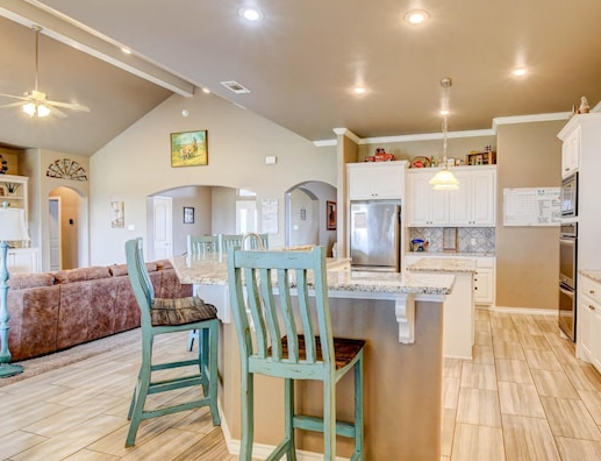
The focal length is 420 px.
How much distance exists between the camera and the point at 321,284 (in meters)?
1.53

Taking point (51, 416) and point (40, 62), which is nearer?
point (51, 416)

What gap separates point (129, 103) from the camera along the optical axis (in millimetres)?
8268

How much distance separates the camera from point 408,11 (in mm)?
2924

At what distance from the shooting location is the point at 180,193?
35.5 ft

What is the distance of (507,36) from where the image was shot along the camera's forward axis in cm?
327

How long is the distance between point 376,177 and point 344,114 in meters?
1.24

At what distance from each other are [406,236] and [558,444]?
14.1ft

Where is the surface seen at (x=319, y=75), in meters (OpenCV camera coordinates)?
(0.19, -1.54, 4.18)

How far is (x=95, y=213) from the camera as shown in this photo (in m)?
9.29

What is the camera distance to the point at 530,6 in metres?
2.82

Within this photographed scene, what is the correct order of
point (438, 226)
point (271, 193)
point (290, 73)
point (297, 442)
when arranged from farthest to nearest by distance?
point (271, 193) → point (438, 226) → point (290, 73) → point (297, 442)

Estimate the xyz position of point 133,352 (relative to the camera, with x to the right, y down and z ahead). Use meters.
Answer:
(-1.65, 1.20, 4.18)

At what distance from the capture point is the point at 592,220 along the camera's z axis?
3.83 meters

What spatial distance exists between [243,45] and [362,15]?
1.07 meters

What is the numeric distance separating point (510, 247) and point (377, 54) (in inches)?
145

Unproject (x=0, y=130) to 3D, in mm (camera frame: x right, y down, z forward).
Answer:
(-5283, -1750, 7565)

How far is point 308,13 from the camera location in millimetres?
2998

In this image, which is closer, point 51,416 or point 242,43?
point 51,416

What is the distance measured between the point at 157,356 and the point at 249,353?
2.65 meters

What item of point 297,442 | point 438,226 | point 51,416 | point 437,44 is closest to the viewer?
point 297,442

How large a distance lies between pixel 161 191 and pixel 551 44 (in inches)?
288
